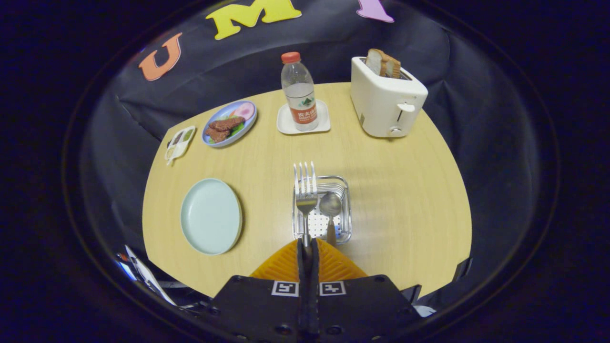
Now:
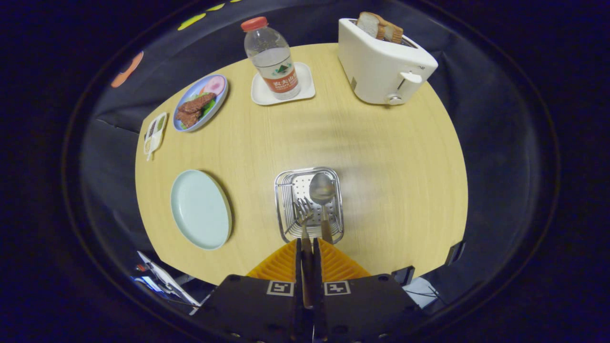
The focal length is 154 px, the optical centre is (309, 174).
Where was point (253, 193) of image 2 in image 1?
[267, 207]
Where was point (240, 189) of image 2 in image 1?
[255, 203]
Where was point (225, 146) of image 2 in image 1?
[248, 164]
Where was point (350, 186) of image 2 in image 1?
[358, 209]
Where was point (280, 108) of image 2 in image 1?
[300, 138]
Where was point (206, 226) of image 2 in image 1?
[212, 233]
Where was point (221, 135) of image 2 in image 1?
[245, 155]
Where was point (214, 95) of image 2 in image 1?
[244, 119]
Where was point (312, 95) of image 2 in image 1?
[328, 129]
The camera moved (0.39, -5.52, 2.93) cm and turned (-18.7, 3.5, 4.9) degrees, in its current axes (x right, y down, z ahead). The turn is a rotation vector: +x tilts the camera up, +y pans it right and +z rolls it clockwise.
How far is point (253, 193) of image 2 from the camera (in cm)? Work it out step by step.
In image 1: (267, 207)
Lens distortion: too large to triangulate
Estimated depth: about 27.7 cm
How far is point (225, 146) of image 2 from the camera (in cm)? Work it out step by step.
In image 1: (248, 164)
Lens distortion: too large to triangulate
Estimated depth: about 29.1 cm
